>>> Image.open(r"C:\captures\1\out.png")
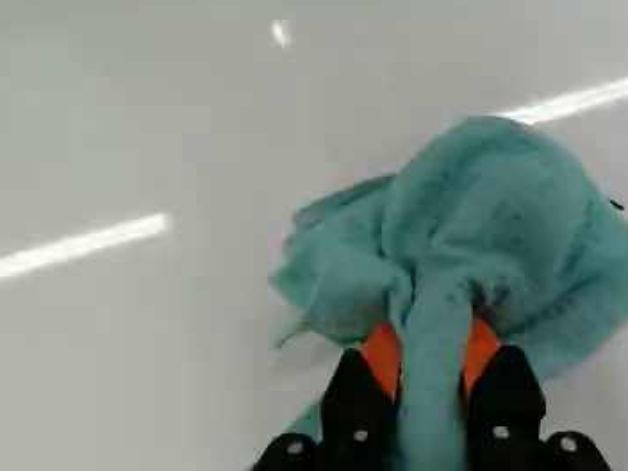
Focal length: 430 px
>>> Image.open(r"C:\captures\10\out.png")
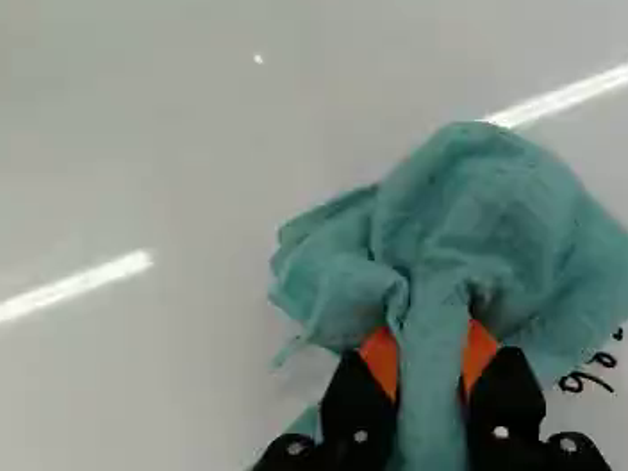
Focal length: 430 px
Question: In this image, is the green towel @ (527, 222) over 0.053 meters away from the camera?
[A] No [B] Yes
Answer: [B]

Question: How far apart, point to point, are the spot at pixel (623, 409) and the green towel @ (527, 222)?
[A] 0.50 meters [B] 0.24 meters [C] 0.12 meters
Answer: [C]

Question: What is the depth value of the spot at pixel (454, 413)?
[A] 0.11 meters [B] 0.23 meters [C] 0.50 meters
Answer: [A]

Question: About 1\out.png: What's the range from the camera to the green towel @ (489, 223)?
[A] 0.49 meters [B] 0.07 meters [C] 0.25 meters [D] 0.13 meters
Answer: [D]

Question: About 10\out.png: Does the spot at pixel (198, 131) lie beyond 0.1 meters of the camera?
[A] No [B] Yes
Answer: [B]

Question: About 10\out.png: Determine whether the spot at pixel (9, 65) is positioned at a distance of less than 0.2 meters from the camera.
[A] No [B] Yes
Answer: [A]

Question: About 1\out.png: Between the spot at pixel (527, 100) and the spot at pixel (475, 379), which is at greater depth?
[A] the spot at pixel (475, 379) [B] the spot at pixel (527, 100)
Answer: [B]

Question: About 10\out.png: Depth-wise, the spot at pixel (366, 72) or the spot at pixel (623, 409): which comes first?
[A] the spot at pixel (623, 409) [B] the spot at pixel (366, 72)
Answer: [A]

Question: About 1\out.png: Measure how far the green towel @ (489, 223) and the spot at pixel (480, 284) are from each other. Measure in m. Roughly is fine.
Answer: 0.02 meters

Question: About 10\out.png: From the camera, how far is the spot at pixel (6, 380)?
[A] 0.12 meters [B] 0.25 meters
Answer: [B]

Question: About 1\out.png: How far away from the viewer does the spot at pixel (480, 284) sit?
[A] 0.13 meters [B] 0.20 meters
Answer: [A]

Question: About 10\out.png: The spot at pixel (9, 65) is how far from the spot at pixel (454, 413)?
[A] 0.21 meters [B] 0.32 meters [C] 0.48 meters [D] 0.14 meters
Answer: [B]

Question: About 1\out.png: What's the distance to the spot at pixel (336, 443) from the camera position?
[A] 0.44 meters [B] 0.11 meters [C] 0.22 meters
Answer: [B]

